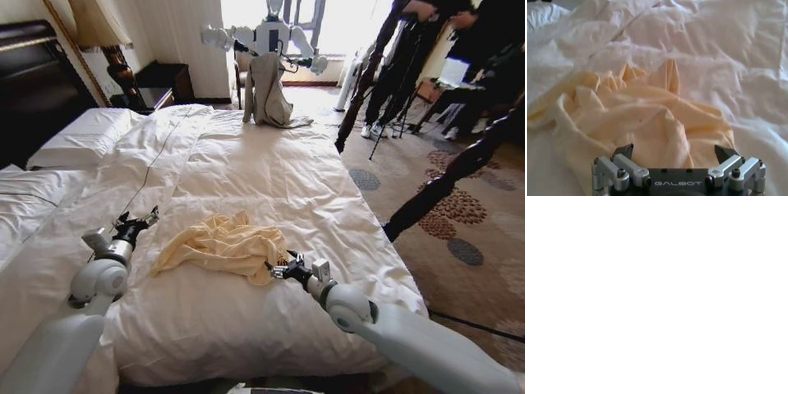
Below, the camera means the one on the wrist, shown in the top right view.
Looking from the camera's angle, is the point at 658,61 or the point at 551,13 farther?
the point at 551,13

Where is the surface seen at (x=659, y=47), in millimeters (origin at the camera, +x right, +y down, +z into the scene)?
(9, -143, 643)

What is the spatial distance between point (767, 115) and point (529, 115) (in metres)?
0.566

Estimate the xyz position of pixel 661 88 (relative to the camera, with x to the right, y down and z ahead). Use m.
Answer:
(0.009, -0.018, 0.405)

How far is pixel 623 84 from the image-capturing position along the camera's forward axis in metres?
0.410

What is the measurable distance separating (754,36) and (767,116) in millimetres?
293

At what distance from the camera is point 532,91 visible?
560 mm

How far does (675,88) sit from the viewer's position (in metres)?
0.411

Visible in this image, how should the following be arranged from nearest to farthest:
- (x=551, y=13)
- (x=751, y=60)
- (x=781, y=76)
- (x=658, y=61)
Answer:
(x=781, y=76) → (x=751, y=60) → (x=658, y=61) → (x=551, y=13)

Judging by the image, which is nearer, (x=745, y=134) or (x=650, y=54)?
(x=745, y=134)

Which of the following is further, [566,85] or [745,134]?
[566,85]

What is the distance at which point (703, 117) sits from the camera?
11.75 inches

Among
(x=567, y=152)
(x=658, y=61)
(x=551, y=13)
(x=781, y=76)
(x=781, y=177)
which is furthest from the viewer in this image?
(x=551, y=13)

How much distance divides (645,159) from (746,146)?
0.175 metres

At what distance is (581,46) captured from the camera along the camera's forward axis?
2.271 feet

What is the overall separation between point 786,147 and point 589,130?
1.115 ft

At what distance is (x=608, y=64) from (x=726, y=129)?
17.60 inches

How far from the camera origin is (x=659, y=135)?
28.6cm

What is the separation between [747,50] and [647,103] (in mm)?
359

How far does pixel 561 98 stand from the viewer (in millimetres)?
420

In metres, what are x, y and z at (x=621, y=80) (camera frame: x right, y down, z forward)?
(-0.085, -0.032, 0.414)

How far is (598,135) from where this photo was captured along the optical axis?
0.314 m

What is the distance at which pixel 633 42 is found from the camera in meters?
0.708
